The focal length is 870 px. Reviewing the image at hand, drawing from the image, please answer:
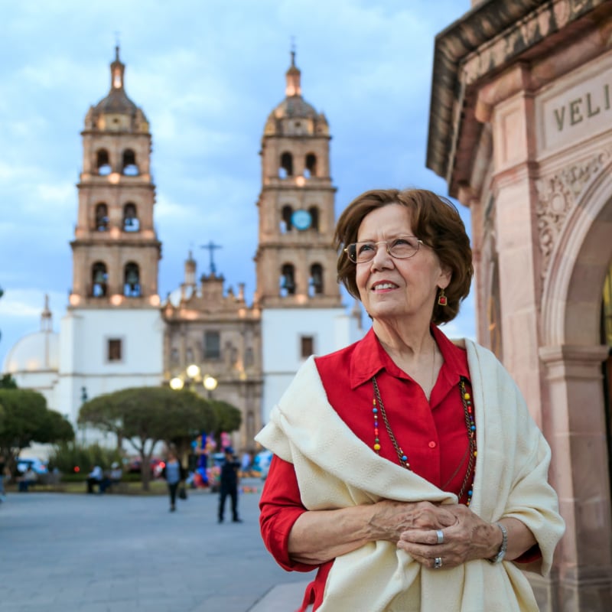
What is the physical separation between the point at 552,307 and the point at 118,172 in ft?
173

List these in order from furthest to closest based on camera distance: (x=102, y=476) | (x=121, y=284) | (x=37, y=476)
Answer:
(x=121, y=284) → (x=37, y=476) → (x=102, y=476)

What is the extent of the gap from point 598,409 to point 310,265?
5042 cm

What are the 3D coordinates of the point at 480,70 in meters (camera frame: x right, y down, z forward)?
(1.07, -1.44, 5.34)

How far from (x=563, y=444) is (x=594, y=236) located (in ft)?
3.90

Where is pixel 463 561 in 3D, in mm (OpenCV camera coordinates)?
(340, 551, 1882)

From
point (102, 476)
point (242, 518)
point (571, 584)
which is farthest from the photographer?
point (102, 476)

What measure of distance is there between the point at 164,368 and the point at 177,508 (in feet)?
109

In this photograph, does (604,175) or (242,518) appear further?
(242,518)

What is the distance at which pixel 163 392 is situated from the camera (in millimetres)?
35031

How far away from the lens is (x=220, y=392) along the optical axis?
5594cm

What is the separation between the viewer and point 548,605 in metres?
4.74

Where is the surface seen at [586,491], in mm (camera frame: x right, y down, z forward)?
(1567, 1037, 4867)

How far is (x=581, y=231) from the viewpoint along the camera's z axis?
4926 mm

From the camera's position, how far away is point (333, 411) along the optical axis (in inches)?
79.0

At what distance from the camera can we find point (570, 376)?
195 inches

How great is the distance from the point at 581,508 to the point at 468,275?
119 inches

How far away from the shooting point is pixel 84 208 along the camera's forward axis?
179 feet

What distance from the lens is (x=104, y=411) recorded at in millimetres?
34062

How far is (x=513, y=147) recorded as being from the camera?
530 cm

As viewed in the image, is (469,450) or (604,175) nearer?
(469,450)

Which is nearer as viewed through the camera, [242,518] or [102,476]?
[242,518]

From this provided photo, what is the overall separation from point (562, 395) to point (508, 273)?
2.72ft
